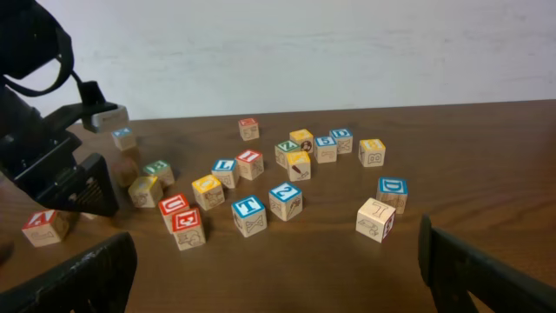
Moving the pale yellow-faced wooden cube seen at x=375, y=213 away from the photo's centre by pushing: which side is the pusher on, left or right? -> left
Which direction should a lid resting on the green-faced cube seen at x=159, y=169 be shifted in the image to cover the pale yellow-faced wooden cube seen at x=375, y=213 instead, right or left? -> right
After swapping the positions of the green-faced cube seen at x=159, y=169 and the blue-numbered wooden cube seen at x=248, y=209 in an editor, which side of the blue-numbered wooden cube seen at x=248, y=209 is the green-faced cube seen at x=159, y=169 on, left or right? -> right
